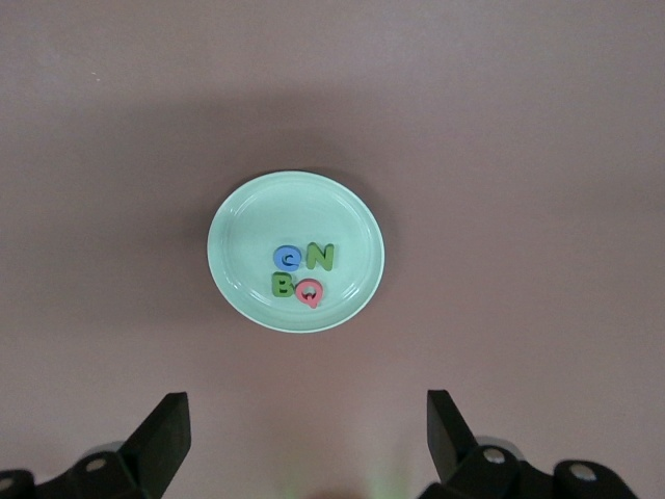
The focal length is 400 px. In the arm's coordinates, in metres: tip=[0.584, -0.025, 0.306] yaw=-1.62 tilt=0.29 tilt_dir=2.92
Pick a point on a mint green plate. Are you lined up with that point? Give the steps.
Mint green plate: at (294, 208)
Going straight down, the gripper lands at: (336, 198)
Gap right in the picture ≈ -0.046 m
Gap up in the picture ≈ -0.012 m
Picture right, in the arm's axes = (cos(yaw), sin(yaw)) = (cos(-1.62), sin(-1.62)) = (-0.049, -0.999)
Picture up, in the arm's axes = (-sin(yaw), cos(yaw)) = (0.999, -0.049)
Move = gap right × picture right + gap up × picture up = -0.046 × (-0.049, -0.999) + (-0.012) × (0.999, -0.049) = (-0.010, 0.047) m
New position = tip + move = (0.584, -0.025) + (-0.010, 0.047) = (0.574, 0.022) m
Length of the move = √((-0.010)² + 0.047²) = 0.048 m
Lined up (within 0.02 m)? 0.048 ≥ 0.02, so no
